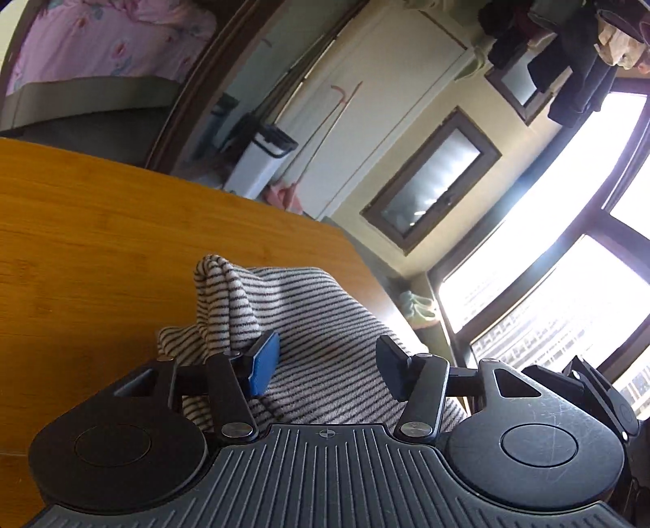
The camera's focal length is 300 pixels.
distance from the wooden table at (102, 244) to pixel (161, 317) is roughly 0.07 m
By my estimate, the wooden table at (102, 244) is 0.17 m from the camera.
The real-world distance between pixel (416, 279) and pixel (271, 81) is approximately 1.62 m.
The camera is separated from pixel (393, 242) by 2.06 m.
Relative to the camera, pixel (416, 279) sits at a depth of 2.11 m.
The camera is separated from pixel (532, 195) by 1.60 m.
In this image, the depth of pixel (271, 81) is roughly 1.52 m.
Between pixel (161, 317) and pixel (236, 295), the greater distance from the camera belongs to pixel (161, 317).
